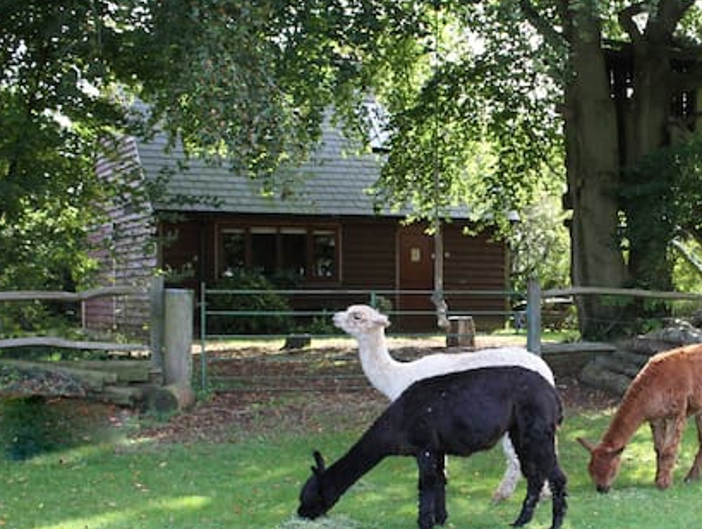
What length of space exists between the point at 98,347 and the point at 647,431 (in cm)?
670

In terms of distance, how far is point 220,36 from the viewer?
983 centimetres

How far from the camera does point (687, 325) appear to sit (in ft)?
41.5

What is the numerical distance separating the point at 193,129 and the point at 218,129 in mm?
1942

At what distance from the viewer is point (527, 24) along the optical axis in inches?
593

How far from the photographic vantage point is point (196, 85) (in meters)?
9.66

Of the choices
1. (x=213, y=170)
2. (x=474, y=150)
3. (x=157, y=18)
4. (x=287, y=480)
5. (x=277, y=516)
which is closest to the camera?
(x=277, y=516)

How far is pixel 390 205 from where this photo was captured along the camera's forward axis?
21.6 metres

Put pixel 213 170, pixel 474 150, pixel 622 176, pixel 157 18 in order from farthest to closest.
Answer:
pixel 213 170, pixel 474 150, pixel 622 176, pixel 157 18

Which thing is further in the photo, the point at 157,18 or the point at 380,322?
the point at 157,18

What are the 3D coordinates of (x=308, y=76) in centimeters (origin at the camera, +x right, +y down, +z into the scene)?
(-59, -261, 1329)

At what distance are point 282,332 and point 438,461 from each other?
1428cm

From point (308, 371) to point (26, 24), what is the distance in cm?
642

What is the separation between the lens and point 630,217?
1572 cm

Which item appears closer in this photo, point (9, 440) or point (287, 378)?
point (9, 440)

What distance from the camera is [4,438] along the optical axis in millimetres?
9714

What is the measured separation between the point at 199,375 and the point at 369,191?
9197mm

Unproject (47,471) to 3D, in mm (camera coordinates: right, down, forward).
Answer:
(-2748, 1878, 8780)

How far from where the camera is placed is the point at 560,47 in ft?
38.8

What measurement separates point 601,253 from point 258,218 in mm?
10223

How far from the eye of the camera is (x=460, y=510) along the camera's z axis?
23.7ft

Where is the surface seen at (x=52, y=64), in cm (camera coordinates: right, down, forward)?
(-379, -254, 1240)

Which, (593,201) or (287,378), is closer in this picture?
(287,378)
